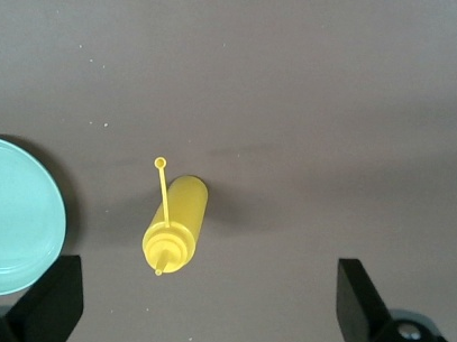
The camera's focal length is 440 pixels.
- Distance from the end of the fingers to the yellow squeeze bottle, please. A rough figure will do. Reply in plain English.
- Measured from the fingertips, the yellow squeeze bottle is 228 millimeters away.
